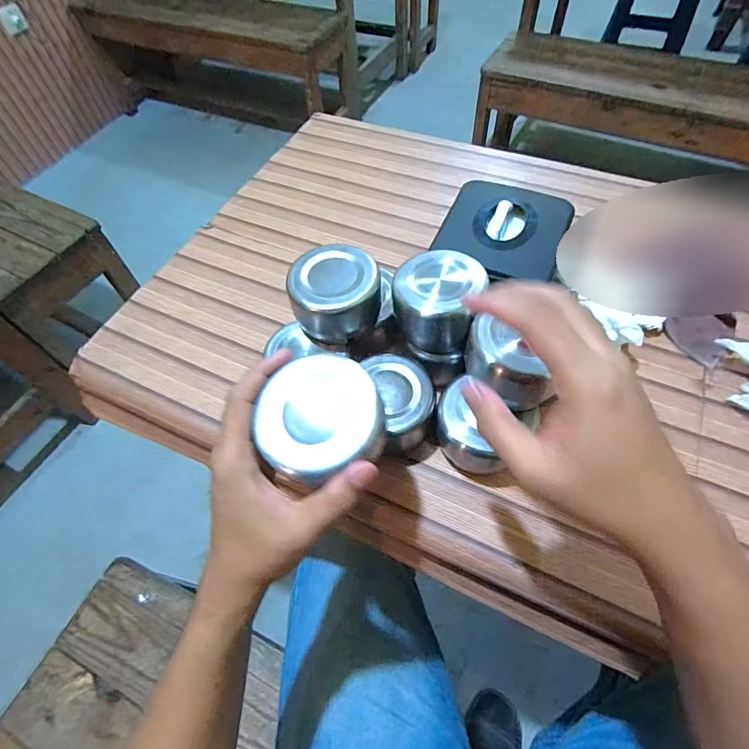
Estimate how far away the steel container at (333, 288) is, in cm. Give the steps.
Edges: (333, 244), (333, 345)
True size ≈ 9.2 cm
Size in the image = 345 - 244 = 101 px
Focal length ≈ 440 px
Distance = focal length * true size / size in the image = 440 * 9.2 / 101 = 40.1 cm
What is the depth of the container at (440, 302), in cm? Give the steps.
Edges: (440, 249), (440, 356)
True size ≈ 9.4 cm
Size in the image = 356 - 249 = 107 px
Distance = focal length * true size / size in the image = 440 * 9.4 / 107 = 38.7 cm
